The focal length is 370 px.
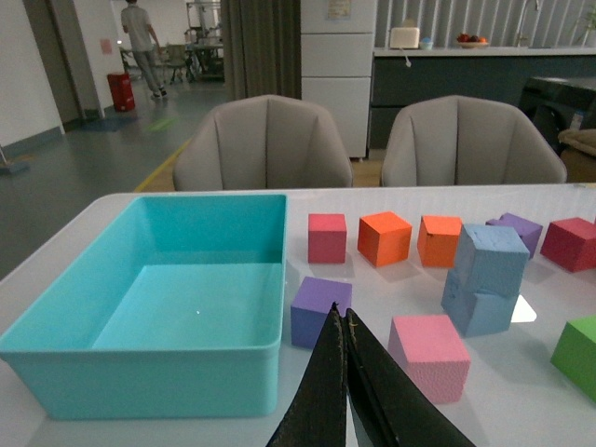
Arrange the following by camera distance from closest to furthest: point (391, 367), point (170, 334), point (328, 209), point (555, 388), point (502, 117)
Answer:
point (391, 367), point (555, 388), point (170, 334), point (328, 209), point (502, 117)

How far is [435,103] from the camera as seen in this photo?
3.507 ft

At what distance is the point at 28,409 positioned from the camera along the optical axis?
36.4 centimetres

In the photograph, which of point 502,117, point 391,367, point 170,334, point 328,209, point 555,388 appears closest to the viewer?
point 391,367

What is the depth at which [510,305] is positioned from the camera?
42.6 cm

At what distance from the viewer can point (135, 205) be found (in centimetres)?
55.9

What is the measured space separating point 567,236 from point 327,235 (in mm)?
359

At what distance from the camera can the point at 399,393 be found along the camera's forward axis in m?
0.068

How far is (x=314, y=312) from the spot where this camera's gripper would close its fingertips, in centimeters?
30.1

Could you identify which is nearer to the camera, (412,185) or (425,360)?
(425,360)

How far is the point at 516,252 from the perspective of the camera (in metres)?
0.389

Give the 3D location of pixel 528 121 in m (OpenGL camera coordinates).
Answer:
(0.632, 0.294, -1.008)

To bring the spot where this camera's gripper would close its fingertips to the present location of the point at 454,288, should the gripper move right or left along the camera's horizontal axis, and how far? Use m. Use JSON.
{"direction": "right", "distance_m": 0.185}

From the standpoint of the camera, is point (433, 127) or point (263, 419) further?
point (433, 127)

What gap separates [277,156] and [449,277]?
659mm

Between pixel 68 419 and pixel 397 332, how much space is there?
1.074ft

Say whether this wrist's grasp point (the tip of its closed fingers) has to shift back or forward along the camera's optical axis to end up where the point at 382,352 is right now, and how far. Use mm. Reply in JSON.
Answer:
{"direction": "back", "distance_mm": 22}

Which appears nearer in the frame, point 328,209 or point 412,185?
point 328,209

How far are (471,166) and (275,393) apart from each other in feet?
3.077

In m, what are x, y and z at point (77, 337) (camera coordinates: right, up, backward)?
(-0.245, -0.121, -0.411)

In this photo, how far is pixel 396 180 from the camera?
97.7 cm

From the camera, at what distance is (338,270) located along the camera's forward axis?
574mm

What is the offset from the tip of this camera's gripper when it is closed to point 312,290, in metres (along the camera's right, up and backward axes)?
(0.008, -0.049, -0.325)

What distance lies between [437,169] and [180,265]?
2.550 feet

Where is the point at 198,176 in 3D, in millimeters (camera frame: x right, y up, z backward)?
(-253, 134, -951)

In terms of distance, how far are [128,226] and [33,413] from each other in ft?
0.845

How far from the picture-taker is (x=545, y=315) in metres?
0.475
